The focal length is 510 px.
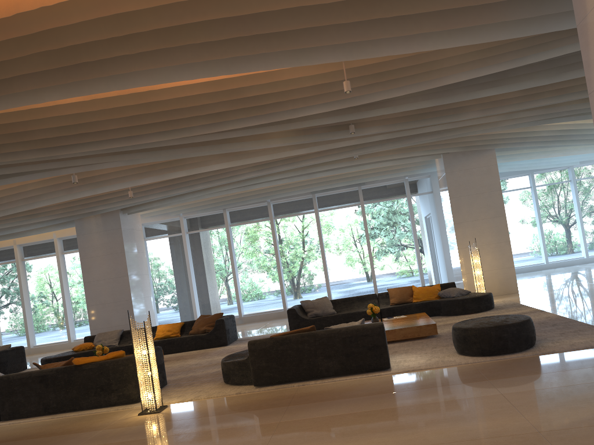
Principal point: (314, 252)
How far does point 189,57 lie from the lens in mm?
5181

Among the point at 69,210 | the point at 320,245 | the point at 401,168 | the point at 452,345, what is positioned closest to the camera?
the point at 452,345

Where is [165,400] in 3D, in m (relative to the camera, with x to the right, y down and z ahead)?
(-1.85, 1.83, 6.36)

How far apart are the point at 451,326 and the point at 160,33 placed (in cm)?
626

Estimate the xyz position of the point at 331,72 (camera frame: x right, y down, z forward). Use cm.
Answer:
(22, -238, 682)

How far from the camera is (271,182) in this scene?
12.6 m

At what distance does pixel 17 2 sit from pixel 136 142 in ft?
9.95

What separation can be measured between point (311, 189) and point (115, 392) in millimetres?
9330

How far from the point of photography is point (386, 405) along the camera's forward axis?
4.71 metres

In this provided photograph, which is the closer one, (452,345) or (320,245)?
(452,345)

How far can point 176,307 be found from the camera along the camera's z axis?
15940mm

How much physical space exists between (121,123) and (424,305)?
6.45 meters

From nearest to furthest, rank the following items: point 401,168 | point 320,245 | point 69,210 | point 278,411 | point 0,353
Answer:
1. point 278,411
2. point 0,353
3. point 69,210
4. point 401,168
5. point 320,245

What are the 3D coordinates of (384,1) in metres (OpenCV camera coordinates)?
(0.68, -2.46, 5.04)

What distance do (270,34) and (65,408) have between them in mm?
5130

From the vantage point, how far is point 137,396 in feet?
21.0

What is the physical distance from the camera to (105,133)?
7242mm

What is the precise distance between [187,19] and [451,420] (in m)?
4.18

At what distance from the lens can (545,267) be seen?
18298mm

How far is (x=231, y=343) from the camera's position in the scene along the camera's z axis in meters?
10.9

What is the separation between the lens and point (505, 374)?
5.14m

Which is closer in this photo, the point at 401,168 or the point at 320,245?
the point at 401,168

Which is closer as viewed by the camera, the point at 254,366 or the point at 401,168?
the point at 254,366
